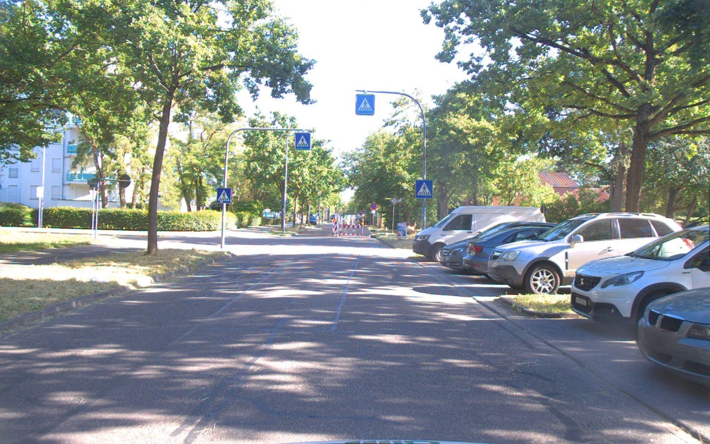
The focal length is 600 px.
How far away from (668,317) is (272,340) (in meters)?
4.33

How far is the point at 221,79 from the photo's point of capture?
22.3m

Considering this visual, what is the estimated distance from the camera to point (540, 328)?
8.67m

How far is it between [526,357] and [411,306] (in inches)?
154

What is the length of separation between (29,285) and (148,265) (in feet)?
16.5

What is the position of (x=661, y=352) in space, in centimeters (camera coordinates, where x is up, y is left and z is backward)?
(-127, -301, -598)

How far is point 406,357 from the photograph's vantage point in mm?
6639

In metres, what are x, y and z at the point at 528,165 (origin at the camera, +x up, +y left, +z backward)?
(4.94, -16.51, -58.86)

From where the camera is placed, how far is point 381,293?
1222 centimetres

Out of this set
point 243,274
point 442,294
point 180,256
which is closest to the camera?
point 442,294

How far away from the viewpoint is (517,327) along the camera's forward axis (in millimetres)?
8766

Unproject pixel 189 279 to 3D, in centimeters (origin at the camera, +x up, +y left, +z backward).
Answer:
(-146, 429, -1495)

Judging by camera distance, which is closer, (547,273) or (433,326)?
(433,326)

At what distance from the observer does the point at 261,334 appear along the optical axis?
7736 mm

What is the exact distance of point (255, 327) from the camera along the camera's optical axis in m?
8.19

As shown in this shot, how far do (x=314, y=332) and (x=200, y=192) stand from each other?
57.7 meters

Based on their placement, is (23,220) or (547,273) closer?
(547,273)

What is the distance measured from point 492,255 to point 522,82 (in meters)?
8.84

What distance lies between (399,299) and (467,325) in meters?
2.76

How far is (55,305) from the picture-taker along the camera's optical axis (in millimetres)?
9816

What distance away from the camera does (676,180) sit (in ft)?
121

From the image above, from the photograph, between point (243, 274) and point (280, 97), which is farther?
point (280, 97)

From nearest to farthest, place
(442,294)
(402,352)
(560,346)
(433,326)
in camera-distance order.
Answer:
(402,352)
(560,346)
(433,326)
(442,294)
